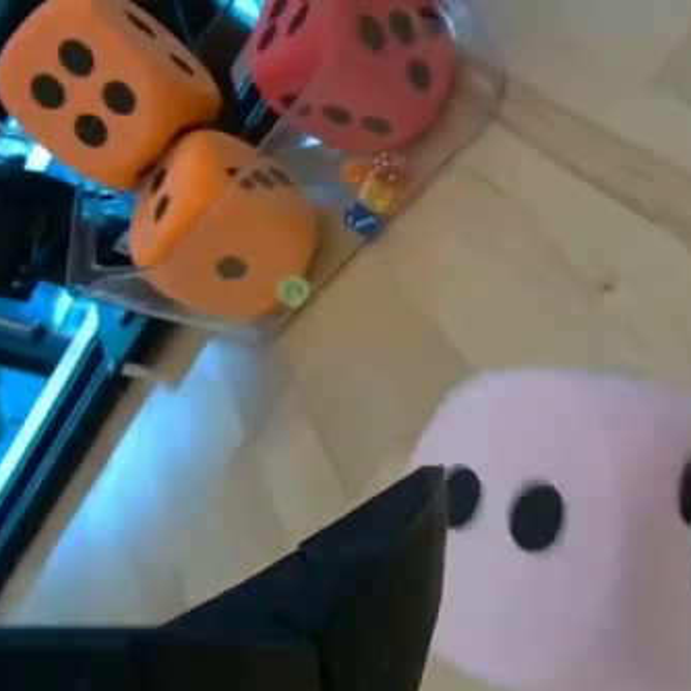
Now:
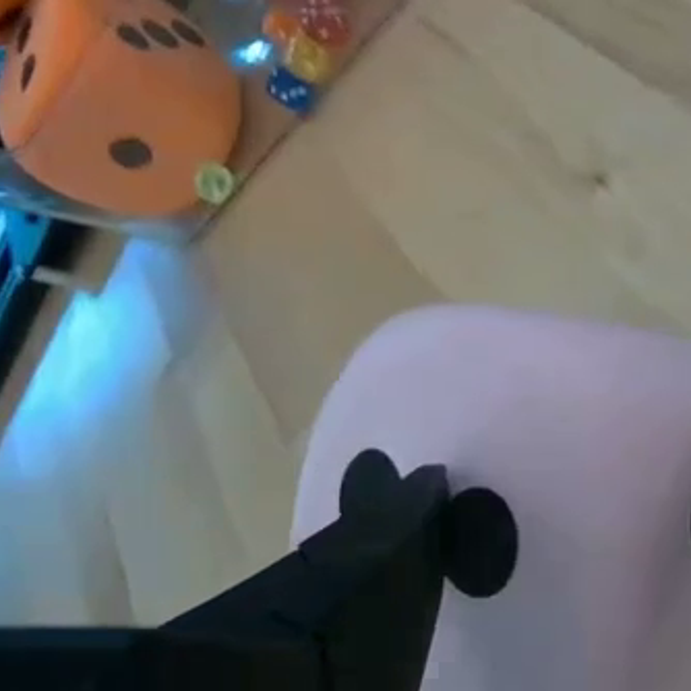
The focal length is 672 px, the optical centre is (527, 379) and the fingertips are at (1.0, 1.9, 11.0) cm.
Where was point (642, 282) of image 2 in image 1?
[640, 361]
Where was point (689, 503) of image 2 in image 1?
[676, 493]
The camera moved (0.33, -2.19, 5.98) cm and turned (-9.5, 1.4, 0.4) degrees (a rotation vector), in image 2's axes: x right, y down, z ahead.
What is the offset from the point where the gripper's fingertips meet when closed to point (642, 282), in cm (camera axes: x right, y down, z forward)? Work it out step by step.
Match in image 1: (640, 361)
Lens distortion: small
Corrected for the turn = (640, 361) rotated by (9.5, -1.4, -0.4) degrees = (625, 247)
Disparity in y = 247 - 282 = -35 px
Pixels from centre = 247 - 379 = -132 px
Depth = (focal length * move down - pixels from centre * move ahead) / disparity = (672 * (-2.19) - (-132) * 5.98) / (-35) = (-1471.68 - (-789.36)) / (-35) = -682.32 / (-35) = 19.5 cm
Right of the camera = (x - centre x) * depth / focal length = (642 - 527) * 19.5 / 672 = 3.3 cm
Down from the camera = (y - centre y) * depth / focal length = (282 - 379) * 19.5 / 672 = -2.8 cm
Offset = (right, down, depth) - fingertips = (3.3, -2.8, 19.5) - (1.0, 1.9, 11.0) = (2.3, -4.7, 8.5) cm
Between the fingers? no
